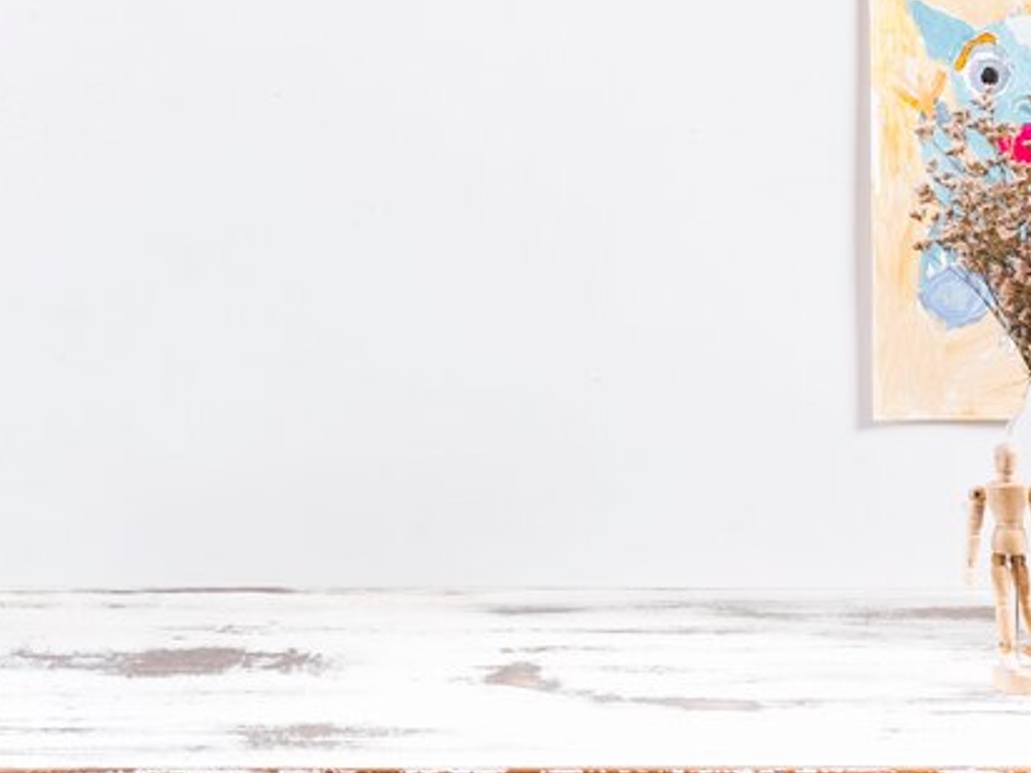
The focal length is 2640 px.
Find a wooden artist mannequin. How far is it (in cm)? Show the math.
Position in the image: (1012, 571)
Endpoints: (1002, 446), (1024, 694)
Size in the image = √((1024 − 1002)² + (694 − 446)²) = 249 px
Physical size ≈ 12.6 cm
Depth = focal length × physical size ÷ size in the image = 2640 × 12.6 ÷ 249 = 133.6 cm
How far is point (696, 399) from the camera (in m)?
1.584
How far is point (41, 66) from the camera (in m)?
1.583
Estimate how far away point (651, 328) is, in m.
1.586
